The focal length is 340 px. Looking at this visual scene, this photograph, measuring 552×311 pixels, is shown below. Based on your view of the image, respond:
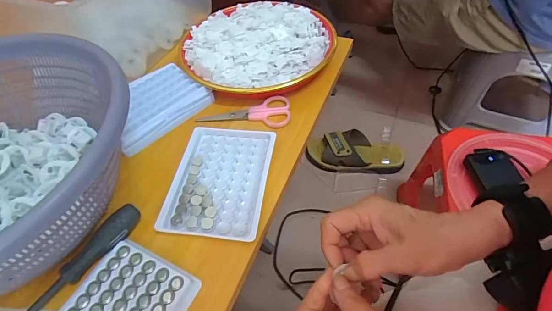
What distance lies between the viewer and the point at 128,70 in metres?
0.480

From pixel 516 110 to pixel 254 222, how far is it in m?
1.150

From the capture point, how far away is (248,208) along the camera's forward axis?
0.341m

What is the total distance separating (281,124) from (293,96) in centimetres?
5.1

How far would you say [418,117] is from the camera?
1.074 meters

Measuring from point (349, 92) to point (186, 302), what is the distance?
902mm

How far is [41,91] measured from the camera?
0.404 m

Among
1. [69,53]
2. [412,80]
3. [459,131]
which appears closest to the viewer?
[69,53]

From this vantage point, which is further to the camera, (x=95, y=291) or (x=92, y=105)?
(x=92, y=105)

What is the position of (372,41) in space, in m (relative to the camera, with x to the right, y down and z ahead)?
(0.403, -0.479, 1.402)

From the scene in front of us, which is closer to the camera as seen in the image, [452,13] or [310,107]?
[310,107]

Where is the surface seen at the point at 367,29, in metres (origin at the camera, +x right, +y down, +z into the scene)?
(0.362, -0.501, 1.323)

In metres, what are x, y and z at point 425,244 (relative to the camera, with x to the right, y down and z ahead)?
(0.113, 0.066, 0.266)

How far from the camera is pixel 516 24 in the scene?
0.722m

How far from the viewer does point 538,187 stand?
29.4cm

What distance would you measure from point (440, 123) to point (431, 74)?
0.245 m

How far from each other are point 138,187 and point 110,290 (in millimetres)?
112

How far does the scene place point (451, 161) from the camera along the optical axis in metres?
0.633

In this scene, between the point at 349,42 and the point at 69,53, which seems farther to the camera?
the point at 349,42

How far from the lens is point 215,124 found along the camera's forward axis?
0.424 m

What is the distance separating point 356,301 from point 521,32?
2.497 ft

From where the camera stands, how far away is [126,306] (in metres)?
0.289

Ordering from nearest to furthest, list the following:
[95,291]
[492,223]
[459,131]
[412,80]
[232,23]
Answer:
[492,223]
[95,291]
[232,23]
[459,131]
[412,80]
